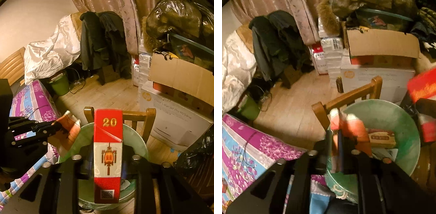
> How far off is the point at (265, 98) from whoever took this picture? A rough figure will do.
50 inches
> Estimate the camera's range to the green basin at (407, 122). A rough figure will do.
8 inches
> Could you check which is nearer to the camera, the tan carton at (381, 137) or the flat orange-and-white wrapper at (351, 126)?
the flat orange-and-white wrapper
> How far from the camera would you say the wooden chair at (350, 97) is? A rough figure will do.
12 inches
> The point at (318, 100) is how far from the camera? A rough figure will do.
42 inches
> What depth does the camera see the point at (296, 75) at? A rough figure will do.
53 inches
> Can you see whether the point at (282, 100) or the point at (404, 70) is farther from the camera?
the point at (282, 100)
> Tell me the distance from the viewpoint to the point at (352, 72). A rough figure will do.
23 inches
